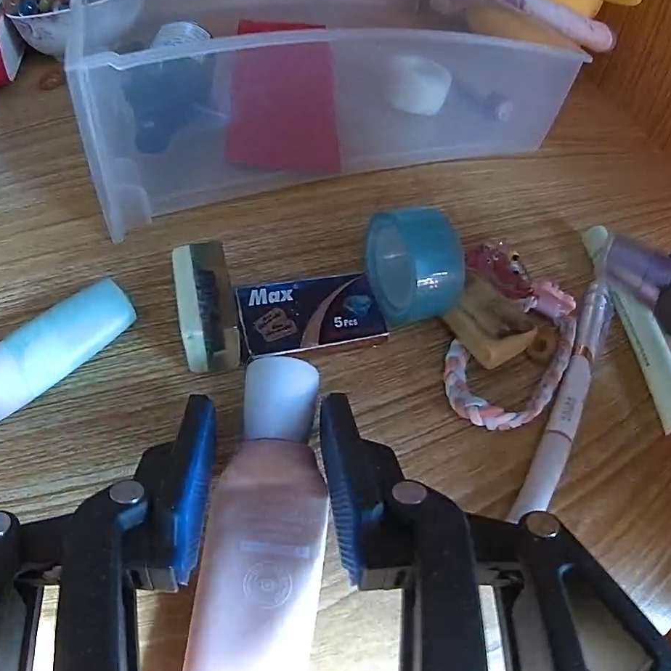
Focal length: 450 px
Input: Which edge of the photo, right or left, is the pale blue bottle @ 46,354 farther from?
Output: right
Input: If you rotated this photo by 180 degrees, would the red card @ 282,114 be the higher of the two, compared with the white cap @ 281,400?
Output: no
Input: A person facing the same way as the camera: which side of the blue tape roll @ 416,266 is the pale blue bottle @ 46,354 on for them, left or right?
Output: left
